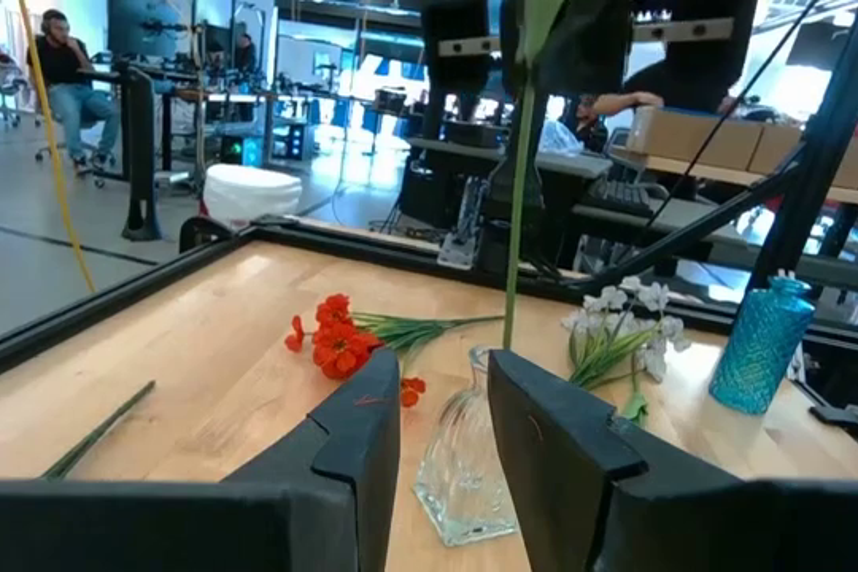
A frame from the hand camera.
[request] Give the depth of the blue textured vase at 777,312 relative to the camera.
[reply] Its depth is about 0.489 m.
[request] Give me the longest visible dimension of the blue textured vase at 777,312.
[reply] My estimate is 0.138 m.
